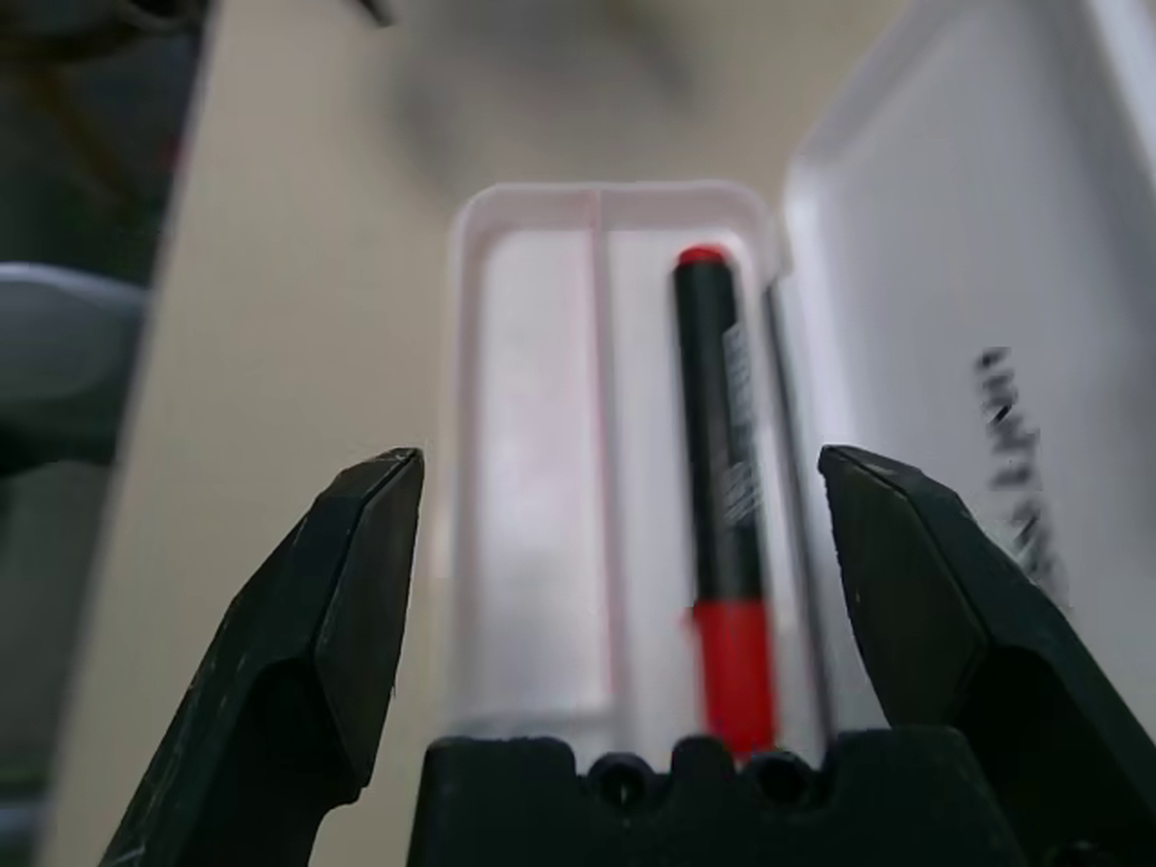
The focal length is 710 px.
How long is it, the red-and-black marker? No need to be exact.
I'd put the red-and-black marker at 5 in.

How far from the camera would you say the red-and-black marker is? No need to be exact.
The depth is 6 in.

